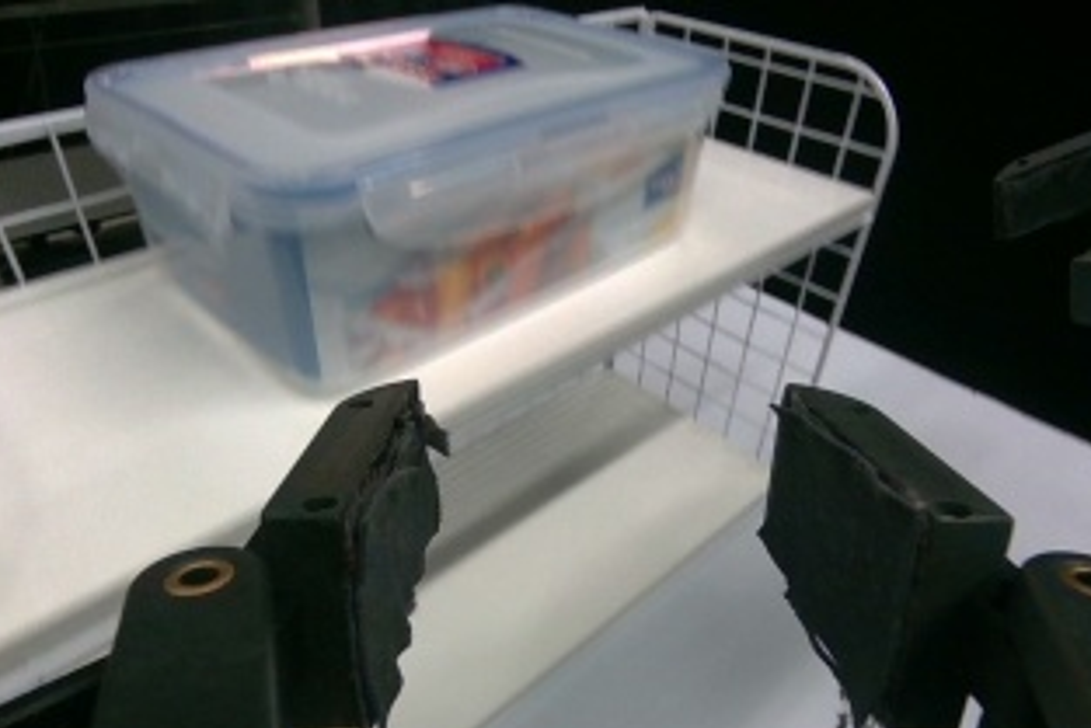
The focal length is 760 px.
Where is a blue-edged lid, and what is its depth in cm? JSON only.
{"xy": [402, 81], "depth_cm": 25.8}
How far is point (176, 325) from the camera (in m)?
0.258
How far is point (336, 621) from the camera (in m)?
0.076
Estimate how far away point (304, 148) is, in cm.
20.8
